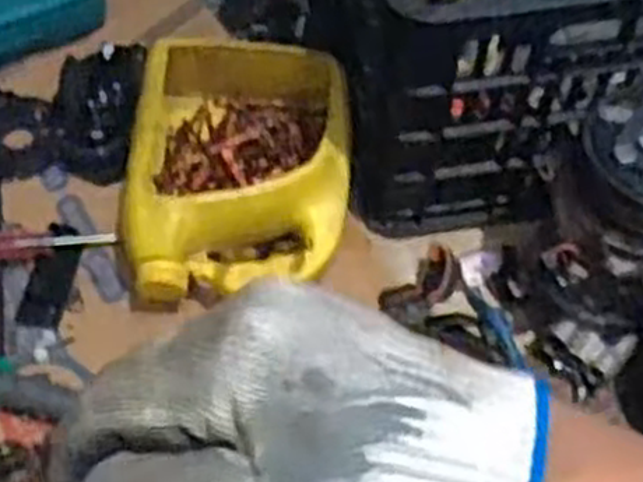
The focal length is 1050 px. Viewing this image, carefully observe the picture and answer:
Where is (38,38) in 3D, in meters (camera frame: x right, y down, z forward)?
(-0.279, -0.199, 1.004)

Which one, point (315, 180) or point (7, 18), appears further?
point (7, 18)

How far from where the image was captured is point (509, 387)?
1.043ft

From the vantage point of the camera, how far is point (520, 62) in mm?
767

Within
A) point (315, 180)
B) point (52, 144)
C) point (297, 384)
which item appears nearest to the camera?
point (297, 384)

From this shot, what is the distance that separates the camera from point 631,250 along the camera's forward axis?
748mm

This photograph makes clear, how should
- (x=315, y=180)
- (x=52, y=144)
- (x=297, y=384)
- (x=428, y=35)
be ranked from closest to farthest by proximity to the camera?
(x=297, y=384), (x=428, y=35), (x=315, y=180), (x=52, y=144)

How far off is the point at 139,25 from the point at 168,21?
0.098ft

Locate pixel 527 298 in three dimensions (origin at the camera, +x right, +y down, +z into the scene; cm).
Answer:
(16.4, 4.5, 85.9)

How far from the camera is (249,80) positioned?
2.970 feet

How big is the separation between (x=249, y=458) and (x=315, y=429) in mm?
23

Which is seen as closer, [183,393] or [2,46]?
[183,393]

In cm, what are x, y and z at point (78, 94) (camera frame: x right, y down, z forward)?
(-21.9, -13.2, 92.6)

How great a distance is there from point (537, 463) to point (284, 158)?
640 mm

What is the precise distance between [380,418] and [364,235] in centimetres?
61.9

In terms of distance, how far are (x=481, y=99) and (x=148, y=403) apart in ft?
1.817

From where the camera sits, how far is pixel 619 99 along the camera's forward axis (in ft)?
2.518

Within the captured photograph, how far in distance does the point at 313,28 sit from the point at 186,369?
782 mm

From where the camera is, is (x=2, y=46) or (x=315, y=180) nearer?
(x=315, y=180)

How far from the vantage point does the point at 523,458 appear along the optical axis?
0.300m

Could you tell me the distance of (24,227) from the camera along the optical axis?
0.903 metres

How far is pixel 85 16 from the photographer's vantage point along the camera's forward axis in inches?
39.86

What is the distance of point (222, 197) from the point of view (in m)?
0.820
